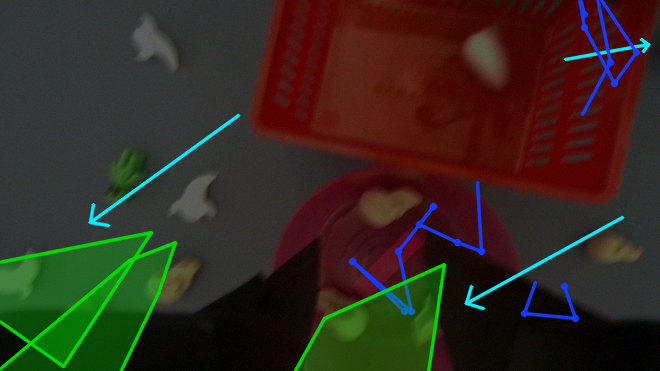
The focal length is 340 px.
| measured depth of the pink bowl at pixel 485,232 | 0.17 m |
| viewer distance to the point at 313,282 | 0.09 m |
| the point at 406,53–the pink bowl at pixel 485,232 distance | 0.11 m |
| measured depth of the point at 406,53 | 0.20 m |
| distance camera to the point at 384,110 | 0.20 m |
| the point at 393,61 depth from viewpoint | 0.20 m |
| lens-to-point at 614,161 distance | 0.13 m |
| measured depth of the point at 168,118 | 0.22 m |
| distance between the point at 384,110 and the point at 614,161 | 0.11 m |
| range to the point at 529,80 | 0.19 m |
